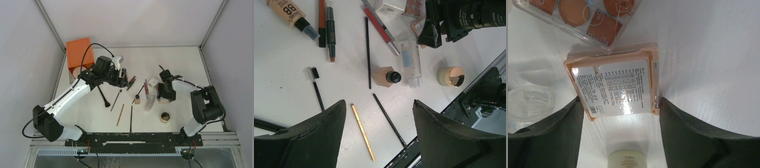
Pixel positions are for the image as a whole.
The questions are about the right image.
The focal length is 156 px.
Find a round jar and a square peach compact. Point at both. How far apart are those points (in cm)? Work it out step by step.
Round jar: at (627, 159), depth ≈ 19.6 cm
Square peach compact: at (617, 83), depth ≈ 11.7 cm
Offset in the image plane ≈ 9.8 cm
Depth offset = 19.6 − 11.7 = 7.9 cm
Straight-line distance = √(offset in the image plane² + depth offset²) = √(9.8² + 7.9²) = 12.6 cm
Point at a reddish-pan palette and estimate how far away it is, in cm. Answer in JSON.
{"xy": [578, 13], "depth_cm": 9.6}
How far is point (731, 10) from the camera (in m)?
0.099
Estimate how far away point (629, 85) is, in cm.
11.9
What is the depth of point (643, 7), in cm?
9.9
